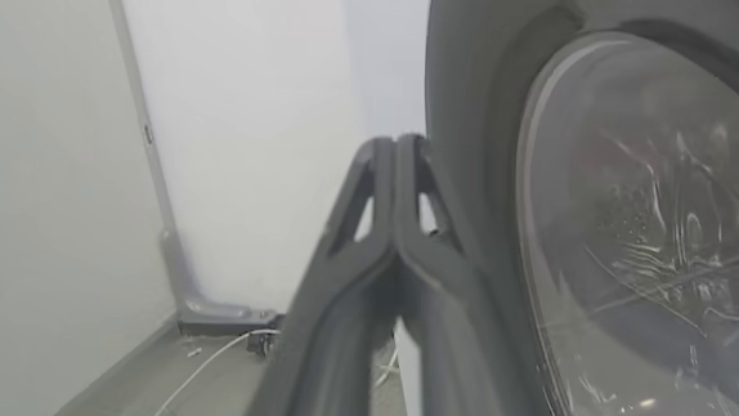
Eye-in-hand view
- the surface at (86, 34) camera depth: 1.14 metres
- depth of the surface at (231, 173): 1.29 metres
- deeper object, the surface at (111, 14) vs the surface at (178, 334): the surface at (178, 334)
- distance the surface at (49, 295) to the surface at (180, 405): 0.31 metres
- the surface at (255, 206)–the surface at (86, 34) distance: 0.44 metres
